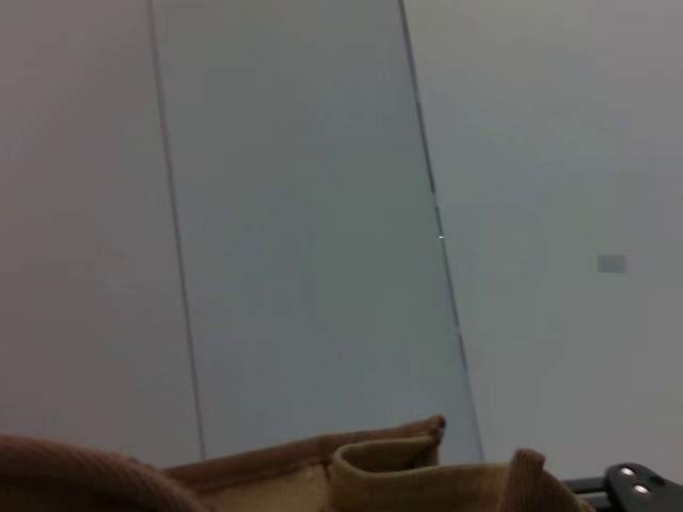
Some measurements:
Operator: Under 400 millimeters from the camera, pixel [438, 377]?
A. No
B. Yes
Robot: A.
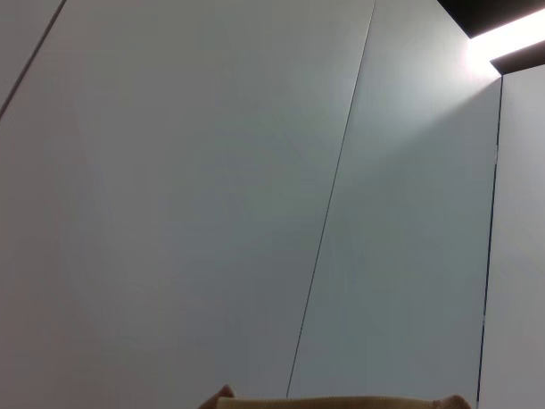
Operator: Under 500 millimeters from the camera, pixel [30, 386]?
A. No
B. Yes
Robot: B.
